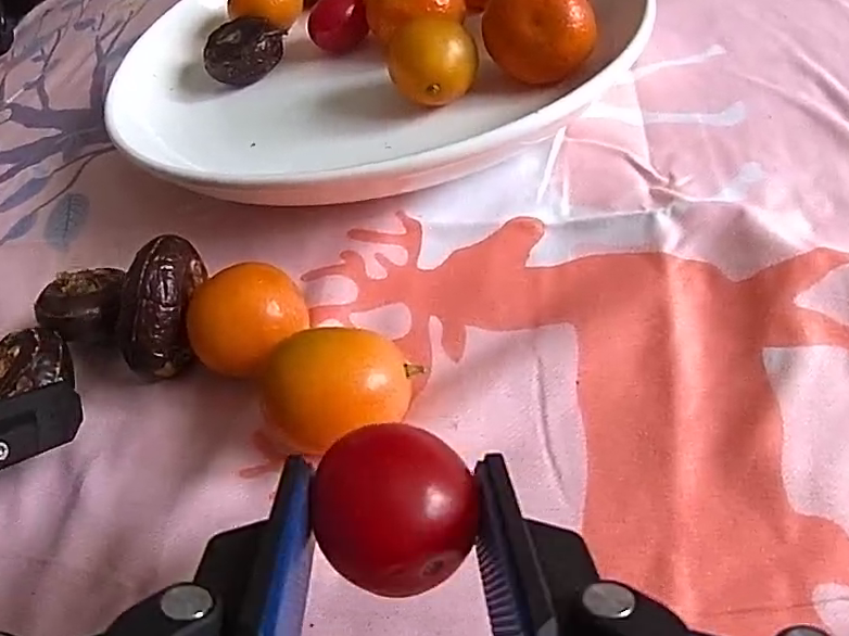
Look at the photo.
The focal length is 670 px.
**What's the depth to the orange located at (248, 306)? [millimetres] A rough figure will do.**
192 millimetres.

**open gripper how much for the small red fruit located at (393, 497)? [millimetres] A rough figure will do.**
29 millimetres.

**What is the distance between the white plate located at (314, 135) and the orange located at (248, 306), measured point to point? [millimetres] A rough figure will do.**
110 millimetres.

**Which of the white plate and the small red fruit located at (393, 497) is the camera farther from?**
The white plate.

